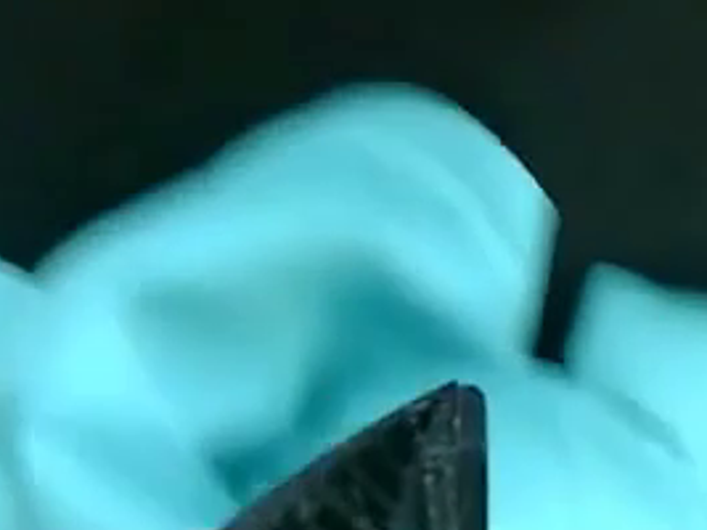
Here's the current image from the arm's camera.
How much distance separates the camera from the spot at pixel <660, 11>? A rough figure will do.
Close to 21 centimeters.
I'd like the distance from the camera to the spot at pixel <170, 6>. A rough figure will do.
I'd estimate 22 centimeters.
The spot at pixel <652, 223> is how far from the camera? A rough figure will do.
Approximately 21 centimeters.
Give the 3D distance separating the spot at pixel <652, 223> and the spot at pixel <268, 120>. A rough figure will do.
roughly 7 centimeters
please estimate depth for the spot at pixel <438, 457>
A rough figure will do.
12 centimeters.
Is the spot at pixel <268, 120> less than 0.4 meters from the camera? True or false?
True.
